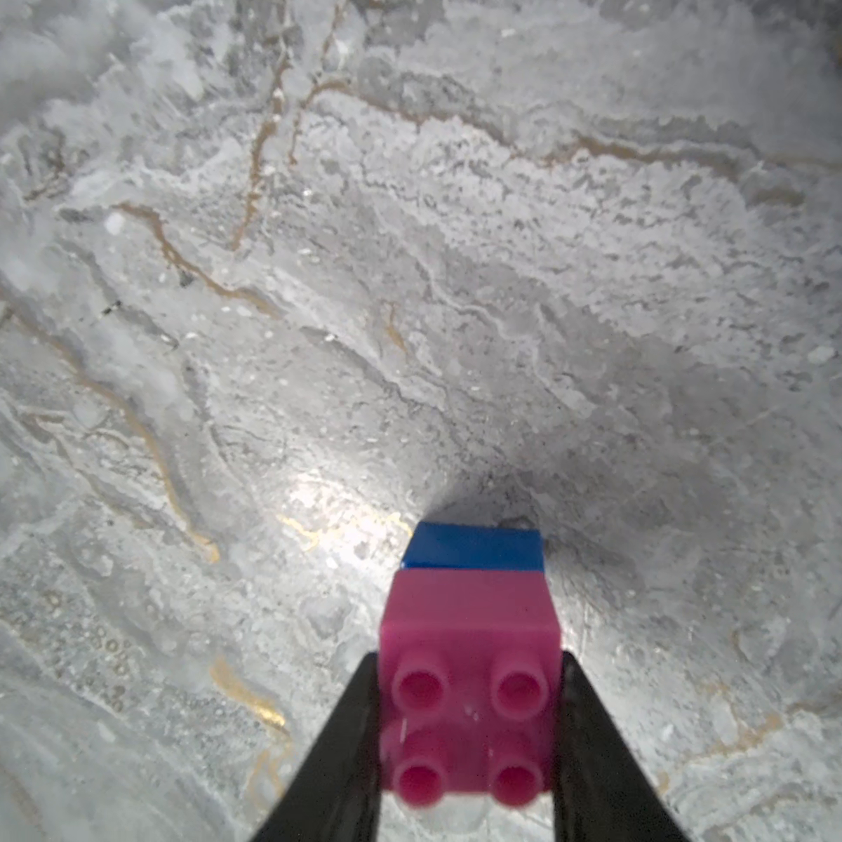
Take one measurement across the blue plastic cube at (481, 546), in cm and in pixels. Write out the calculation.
Real size ≈ 3.0 cm
Edge pixels: (408, 545), (543, 548)
Apparent size = √((543 - 408)² + (548 - 545)²) = 135 px
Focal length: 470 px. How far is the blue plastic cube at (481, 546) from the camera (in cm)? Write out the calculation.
Depth = focal length · real size / apparent size = 470 · 3.0 / 135 = 10.4 cm
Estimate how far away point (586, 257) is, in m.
0.102
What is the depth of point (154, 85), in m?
0.104
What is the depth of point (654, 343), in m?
0.104
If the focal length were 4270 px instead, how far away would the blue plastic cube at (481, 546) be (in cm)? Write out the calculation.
Depth = focal length · real size / apparent size = 4270 · 3.0 / 135 = 94.9 cm
